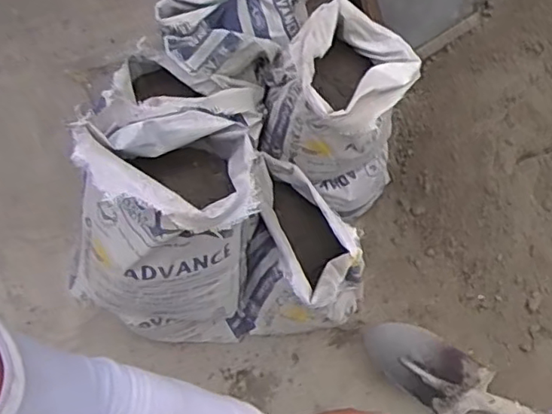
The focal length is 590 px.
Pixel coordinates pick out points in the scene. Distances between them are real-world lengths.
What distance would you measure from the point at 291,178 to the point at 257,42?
0.31 metres

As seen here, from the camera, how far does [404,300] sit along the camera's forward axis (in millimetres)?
1581

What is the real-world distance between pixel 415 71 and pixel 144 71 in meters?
0.57

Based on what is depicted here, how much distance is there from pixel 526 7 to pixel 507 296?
911 mm

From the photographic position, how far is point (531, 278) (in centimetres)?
155.3

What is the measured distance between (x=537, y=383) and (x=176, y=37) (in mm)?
1209

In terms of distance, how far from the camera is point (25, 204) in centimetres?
165.2

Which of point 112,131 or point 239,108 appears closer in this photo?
point 112,131

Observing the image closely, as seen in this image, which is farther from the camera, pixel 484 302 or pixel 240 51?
pixel 484 302

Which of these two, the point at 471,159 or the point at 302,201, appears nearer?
the point at 302,201

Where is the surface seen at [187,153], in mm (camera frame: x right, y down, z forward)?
(-184, -111, 1225)

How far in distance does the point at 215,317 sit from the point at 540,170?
1.09 m

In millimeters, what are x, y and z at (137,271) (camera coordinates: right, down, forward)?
(-247, 115, 1048)

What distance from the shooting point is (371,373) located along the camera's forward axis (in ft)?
4.83

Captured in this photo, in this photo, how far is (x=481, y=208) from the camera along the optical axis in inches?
63.00

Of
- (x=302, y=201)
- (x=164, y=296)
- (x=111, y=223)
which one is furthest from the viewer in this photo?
(x=302, y=201)

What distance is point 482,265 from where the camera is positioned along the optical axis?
5.214 feet

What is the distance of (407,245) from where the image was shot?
165.8cm

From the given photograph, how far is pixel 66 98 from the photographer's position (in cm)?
182.6

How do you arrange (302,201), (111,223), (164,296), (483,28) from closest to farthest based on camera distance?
(111,223)
(164,296)
(302,201)
(483,28)

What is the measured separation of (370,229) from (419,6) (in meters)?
0.69

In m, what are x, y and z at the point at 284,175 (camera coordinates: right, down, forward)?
(0.019, -0.070, 1.323)

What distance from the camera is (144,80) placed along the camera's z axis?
1323 millimetres
